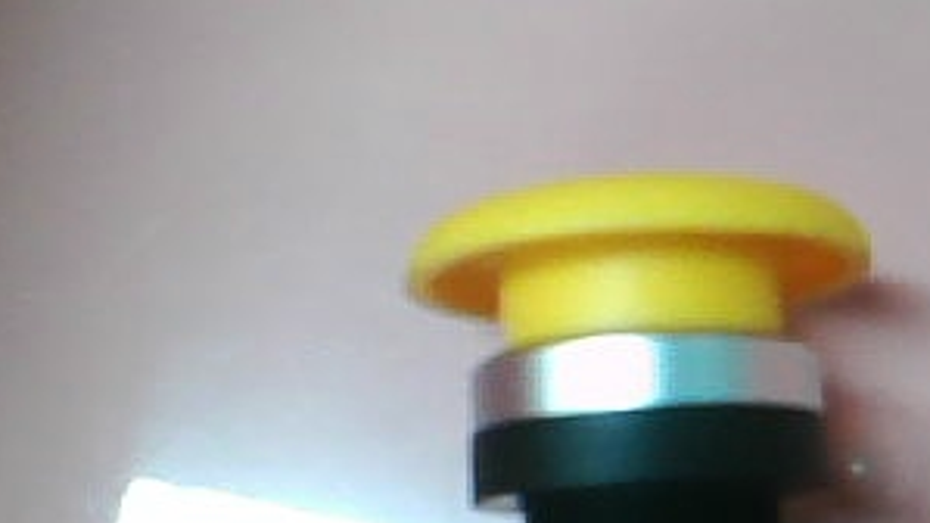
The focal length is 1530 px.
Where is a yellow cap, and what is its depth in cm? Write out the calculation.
Location: (654, 253)
Opposite edges: (410, 268), (870, 244)
Apparent span = √((870 - 410)² + (268 - 244)²) = 461 px
Physical span ≈ 3.5 cm
Depth = focal length × physical span / apparent span = 1530 × 3.5 / 461 = 11.6 cm
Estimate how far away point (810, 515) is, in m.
0.15
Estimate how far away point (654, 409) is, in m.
0.11
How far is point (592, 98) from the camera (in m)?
0.16
